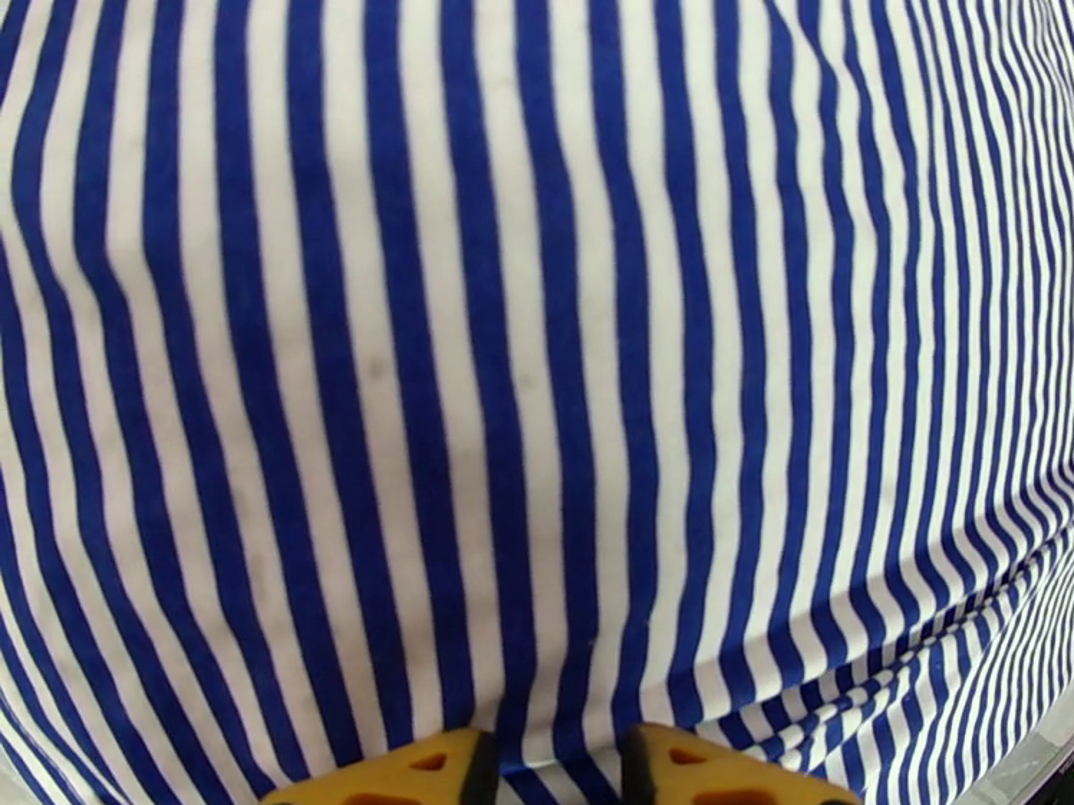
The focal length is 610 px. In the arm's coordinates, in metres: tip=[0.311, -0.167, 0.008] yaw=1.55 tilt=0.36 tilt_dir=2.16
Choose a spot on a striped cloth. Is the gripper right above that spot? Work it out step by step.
Striped cloth: at (552, 373)
Going straight down, the gripper lands at: (561, 720)
Offset right in the picture ≈ -0.001 m
Offset up in the picture ≈ 0.059 m
Picture right, in the arm's axes = (cos(yaw), sin(yaw)) = (cos(1.55), sin(1.55)) = (0.021, 1.000)
Picture up, in the arm's axes = (-sin(yaw), cos(yaw)) = (-1.000, 0.021)
Move = offset right × picture right + offset up × picture up = -0.001 × (0.021, 1.000) + 0.059 × (-1.000, 0.021) = (-0.059, 0.000) m
Target = tip + move = (0.311, -0.167) + (-0.059, 0.000) = (0.252, -0.167) m
Distance to move = √((-0.059)² + 0.000²) = 0.059 m
Lined up (within 0.02 m)? 0.059 ≥ 0.02, so no
